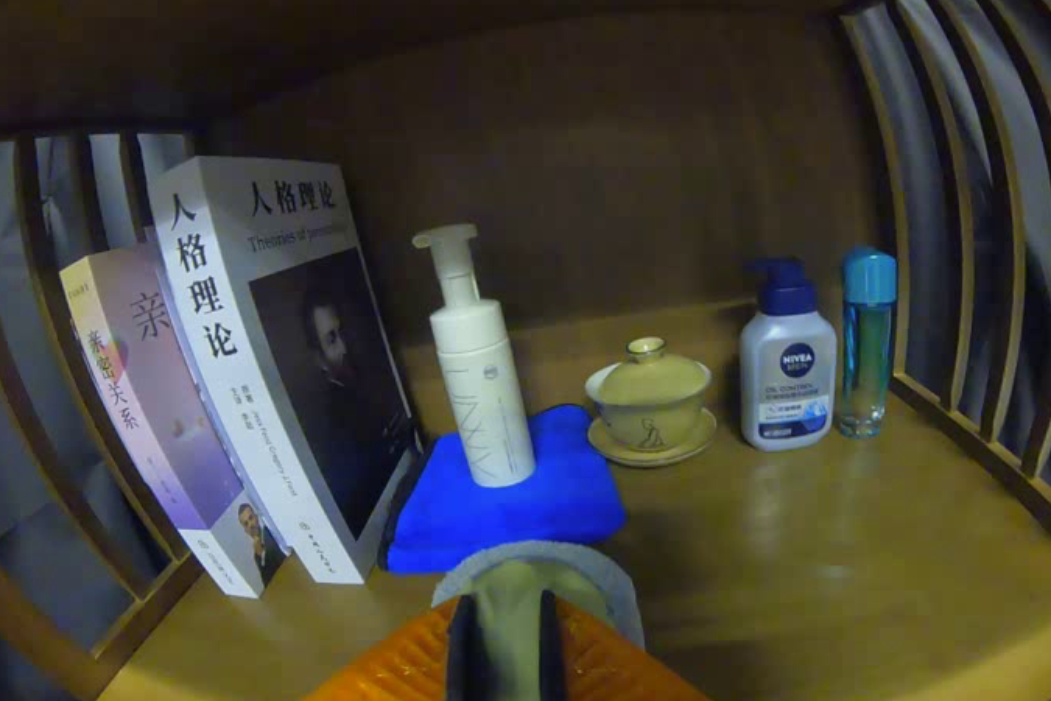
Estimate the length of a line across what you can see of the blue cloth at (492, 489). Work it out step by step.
Actual size ≈ 12.1 cm
Edges: (404, 506), (607, 469)
Apparent size = sqrt((607 - 404)^2 + (506 - 469)^2) = 206 px
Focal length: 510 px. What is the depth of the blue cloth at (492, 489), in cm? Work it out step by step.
Depth = focal length * actual size / apparent size = 510 * 12.1 / 206 = 30.0 cm
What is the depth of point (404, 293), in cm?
37.8
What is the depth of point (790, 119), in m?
0.284
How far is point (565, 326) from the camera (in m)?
0.379
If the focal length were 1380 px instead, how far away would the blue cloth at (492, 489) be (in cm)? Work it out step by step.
Depth = focal length * actual size / apparent size = 1380 * 12.1 / 206 = 81.1 cm
